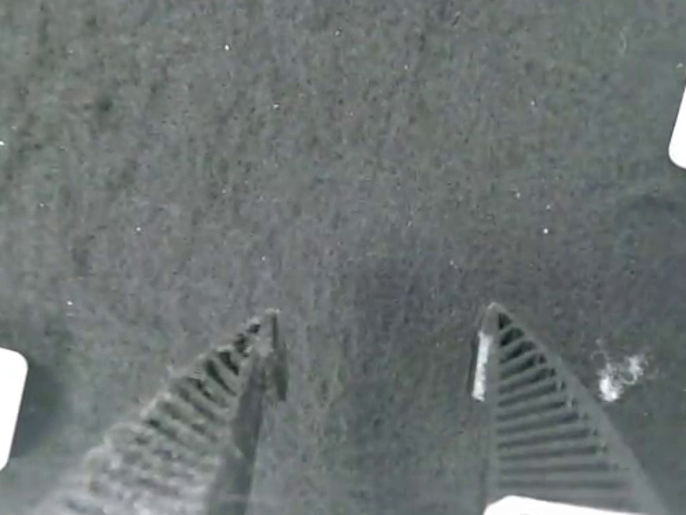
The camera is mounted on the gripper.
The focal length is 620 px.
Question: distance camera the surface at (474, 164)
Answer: approximately 5.7 inches

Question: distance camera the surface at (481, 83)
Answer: approximately 5.7 inches

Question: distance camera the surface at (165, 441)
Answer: approximately 3.8 inches

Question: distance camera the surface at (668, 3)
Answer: approximately 5.6 inches

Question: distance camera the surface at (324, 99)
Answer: approximately 5.8 inches

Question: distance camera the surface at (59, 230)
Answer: approximately 6.0 inches

